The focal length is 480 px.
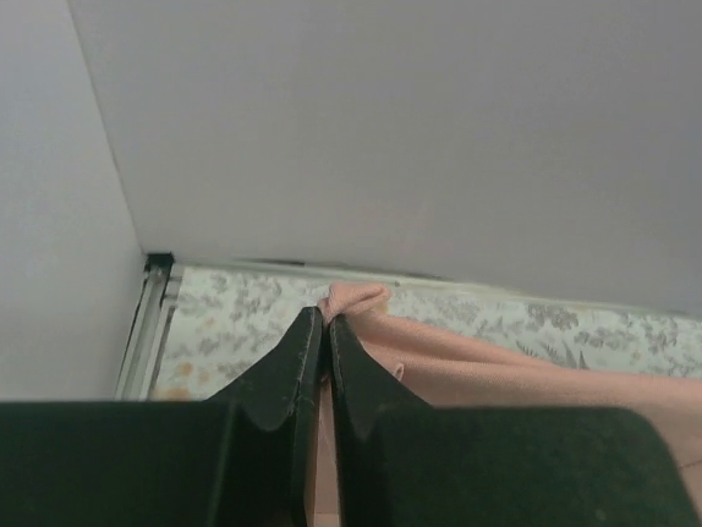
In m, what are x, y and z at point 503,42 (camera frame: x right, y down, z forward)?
(0.139, -0.202, 0.442)

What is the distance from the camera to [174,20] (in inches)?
16.35

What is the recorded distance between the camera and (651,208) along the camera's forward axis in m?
0.61

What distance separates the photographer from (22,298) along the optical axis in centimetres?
35.4

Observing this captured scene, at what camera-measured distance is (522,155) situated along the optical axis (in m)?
0.55

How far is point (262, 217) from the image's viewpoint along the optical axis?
0.64 m

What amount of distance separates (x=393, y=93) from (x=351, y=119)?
5.2 centimetres

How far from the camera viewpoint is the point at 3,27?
303mm

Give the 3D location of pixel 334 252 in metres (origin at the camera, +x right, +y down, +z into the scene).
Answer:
(-0.025, -0.016, 0.700)

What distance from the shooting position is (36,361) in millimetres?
381

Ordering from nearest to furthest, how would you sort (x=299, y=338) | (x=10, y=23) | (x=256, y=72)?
1. (x=299, y=338)
2. (x=10, y=23)
3. (x=256, y=72)

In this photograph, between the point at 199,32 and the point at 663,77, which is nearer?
the point at 199,32

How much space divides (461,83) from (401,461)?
0.50 meters

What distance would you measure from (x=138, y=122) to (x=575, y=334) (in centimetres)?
65.1

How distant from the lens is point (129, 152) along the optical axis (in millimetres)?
537

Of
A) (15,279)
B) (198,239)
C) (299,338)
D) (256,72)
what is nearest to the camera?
(299,338)

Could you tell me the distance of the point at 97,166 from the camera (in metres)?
0.48

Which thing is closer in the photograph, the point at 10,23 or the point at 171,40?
the point at 10,23

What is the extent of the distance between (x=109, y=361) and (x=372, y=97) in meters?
0.43

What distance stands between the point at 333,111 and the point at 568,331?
0.48 m

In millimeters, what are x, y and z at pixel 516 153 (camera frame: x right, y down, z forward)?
(186, -124, 548)

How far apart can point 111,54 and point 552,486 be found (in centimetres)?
51.7

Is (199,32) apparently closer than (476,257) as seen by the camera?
Yes
